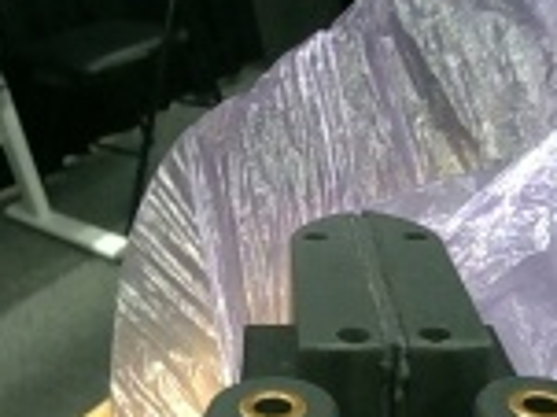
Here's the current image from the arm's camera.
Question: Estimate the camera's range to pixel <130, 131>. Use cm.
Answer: 249.1 centimetres.

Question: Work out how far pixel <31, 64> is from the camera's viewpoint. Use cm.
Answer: I'd estimate 202.8 centimetres.

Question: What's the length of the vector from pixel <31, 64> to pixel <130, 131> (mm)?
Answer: My estimate is 505 millimetres.

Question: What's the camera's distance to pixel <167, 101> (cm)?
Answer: Its depth is about 253.6 centimetres.

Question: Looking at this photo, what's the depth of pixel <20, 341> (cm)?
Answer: It's 170.8 centimetres away.

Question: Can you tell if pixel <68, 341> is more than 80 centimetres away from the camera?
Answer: yes

